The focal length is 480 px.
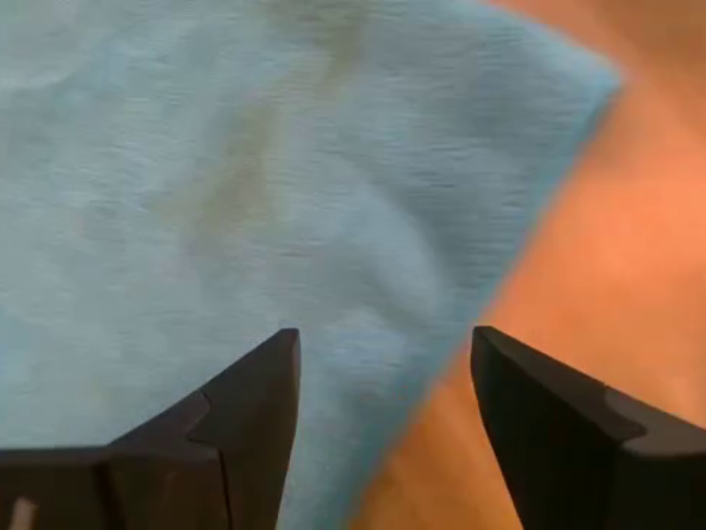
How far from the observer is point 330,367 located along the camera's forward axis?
13.4cm

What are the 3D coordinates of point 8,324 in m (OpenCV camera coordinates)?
(-0.120, 0.021, 0.162)

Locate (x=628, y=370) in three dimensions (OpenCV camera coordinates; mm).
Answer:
(67, 26, 116)

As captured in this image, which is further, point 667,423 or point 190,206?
point 190,206

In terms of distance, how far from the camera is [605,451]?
0.199ft

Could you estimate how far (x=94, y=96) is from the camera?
170mm

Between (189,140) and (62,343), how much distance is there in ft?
0.261

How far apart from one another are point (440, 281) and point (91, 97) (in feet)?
0.463

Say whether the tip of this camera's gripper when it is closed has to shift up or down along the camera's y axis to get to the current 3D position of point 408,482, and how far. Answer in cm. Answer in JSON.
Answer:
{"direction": "down", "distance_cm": 3.8}

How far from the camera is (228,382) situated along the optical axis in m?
0.075

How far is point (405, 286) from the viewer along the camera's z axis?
0.132 metres

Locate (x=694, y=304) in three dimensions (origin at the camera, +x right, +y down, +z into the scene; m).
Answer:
(0.083, 0.009, 0.115)

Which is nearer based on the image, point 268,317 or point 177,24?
point 268,317

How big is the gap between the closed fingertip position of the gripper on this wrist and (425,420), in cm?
2.9

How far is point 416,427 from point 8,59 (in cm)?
20.5

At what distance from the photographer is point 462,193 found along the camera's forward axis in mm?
133

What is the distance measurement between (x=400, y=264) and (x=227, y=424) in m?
0.080

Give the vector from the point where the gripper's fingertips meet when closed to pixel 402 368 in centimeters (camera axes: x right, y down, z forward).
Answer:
(0.4, 0.9, 2.0)

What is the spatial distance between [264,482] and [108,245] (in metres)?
0.114

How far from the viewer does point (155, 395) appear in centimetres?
14.5

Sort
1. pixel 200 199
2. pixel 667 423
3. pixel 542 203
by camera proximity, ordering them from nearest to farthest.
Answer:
pixel 667 423, pixel 542 203, pixel 200 199

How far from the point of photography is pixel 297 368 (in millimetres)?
99

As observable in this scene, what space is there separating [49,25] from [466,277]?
18.4 centimetres

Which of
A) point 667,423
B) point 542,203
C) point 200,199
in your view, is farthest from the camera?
point 200,199

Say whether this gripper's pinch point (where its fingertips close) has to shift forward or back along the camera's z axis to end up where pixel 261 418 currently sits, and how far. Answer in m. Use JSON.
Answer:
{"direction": "back", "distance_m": 0.037}

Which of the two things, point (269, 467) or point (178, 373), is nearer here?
point (269, 467)

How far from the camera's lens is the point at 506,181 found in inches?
5.13
